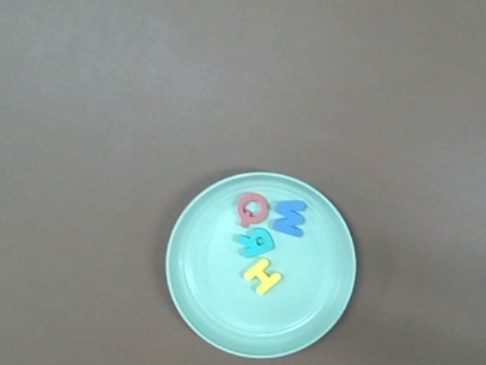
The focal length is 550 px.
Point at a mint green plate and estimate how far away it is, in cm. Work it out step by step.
Position in the image: (244, 319)
Opposite edges: (166, 264), (355, 264)
Size in pixels = 355 − 166 = 189 px
Real size ≈ 20.0 cm
Distance = focal length × real size ÷ size in pixels = 550 × 20.0 ÷ 189 = 58.2 cm
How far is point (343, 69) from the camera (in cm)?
58.2
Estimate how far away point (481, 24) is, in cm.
58.1
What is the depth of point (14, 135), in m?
0.578
